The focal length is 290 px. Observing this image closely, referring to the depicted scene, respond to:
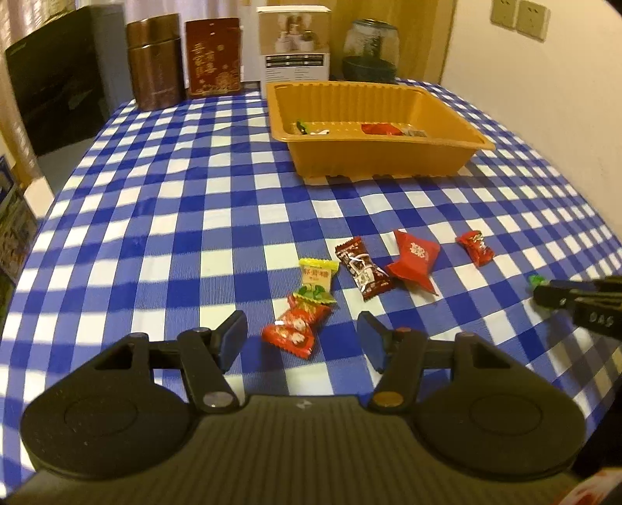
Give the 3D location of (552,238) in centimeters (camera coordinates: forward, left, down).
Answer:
(27.1, -32.3, -0.9)

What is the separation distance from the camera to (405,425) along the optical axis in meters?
0.050

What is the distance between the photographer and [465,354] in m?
0.075

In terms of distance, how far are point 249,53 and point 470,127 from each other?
48.9 centimetres

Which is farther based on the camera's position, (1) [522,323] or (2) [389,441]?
(1) [522,323]

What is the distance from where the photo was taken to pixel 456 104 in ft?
1.883

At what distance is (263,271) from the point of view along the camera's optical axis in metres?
0.231

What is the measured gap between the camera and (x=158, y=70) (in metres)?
0.421

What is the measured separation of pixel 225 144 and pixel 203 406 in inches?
14.67

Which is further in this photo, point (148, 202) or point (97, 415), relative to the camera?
point (148, 202)

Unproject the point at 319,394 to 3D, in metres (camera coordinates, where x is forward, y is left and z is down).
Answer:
(0.165, -0.010, 0.093)

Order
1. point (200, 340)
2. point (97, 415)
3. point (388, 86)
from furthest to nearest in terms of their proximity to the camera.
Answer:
point (388, 86)
point (200, 340)
point (97, 415)

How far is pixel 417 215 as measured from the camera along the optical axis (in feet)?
0.940

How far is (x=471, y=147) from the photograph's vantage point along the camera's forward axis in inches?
11.10

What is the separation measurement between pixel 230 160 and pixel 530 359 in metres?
0.386

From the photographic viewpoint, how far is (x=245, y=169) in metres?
0.332

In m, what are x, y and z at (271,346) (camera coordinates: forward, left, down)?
(0.187, 0.021, 0.068)

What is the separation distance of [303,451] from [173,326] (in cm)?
17.4

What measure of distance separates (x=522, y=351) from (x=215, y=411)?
9.51 inches

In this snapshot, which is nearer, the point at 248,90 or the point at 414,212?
the point at 414,212

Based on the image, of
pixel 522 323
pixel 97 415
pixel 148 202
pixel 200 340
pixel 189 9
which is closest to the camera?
pixel 97 415

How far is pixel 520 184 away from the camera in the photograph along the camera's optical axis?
0.353 metres

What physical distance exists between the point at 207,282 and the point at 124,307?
0.239ft
